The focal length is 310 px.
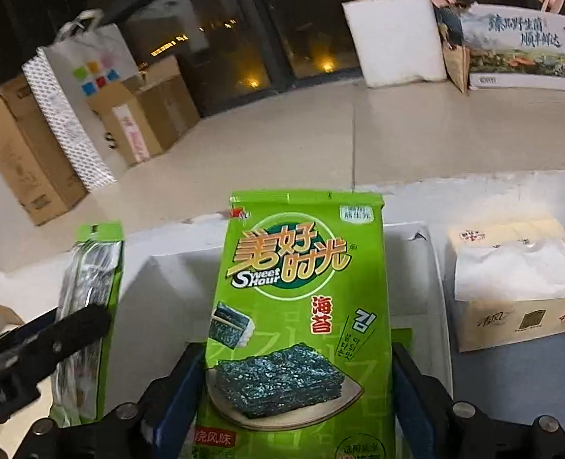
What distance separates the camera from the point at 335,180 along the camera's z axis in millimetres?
301

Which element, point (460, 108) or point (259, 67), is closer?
point (460, 108)

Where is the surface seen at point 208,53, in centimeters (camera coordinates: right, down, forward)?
(-19.7, -47.8, 73.1)

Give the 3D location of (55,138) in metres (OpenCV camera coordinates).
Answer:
(-0.553, -0.241, 0.597)

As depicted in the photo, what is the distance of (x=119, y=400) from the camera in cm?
24.0

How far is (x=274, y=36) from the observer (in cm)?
66.7

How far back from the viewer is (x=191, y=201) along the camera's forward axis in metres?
0.380

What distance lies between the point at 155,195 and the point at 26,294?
0.545 metres

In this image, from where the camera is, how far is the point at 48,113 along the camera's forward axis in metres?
0.555

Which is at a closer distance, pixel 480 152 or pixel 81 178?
pixel 480 152

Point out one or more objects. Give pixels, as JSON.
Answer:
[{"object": "white box", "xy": [431, 241]}]

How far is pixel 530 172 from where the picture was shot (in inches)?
8.59

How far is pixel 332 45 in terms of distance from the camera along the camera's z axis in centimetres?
66.8

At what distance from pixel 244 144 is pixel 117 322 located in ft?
1.089

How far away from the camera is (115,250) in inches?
6.51

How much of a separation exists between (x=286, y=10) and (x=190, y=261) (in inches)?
26.02

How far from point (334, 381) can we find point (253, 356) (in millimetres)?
29

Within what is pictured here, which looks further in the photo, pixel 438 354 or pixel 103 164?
pixel 103 164
